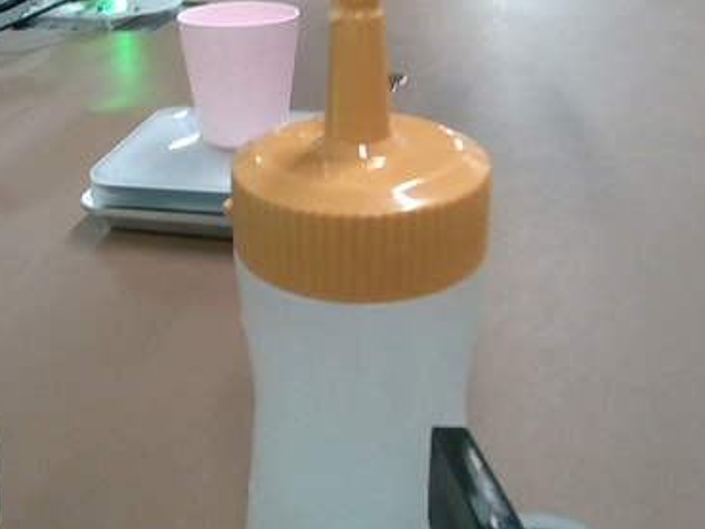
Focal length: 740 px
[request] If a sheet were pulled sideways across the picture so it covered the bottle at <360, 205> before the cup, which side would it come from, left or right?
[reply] right
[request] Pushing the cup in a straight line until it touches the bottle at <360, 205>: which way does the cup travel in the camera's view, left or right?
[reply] right
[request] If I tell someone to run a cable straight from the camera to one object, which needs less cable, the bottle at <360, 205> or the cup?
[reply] the bottle
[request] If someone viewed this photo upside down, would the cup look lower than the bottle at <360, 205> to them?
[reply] yes
